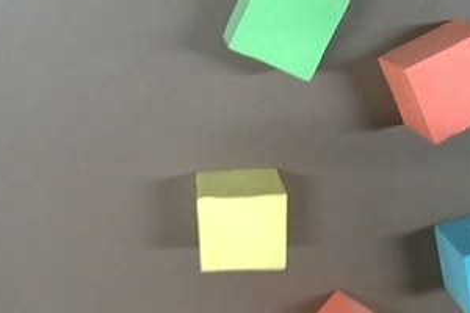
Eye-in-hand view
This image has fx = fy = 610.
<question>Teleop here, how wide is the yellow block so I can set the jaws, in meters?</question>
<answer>0.065</answer>
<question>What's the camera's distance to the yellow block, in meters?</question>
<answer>0.442</answer>
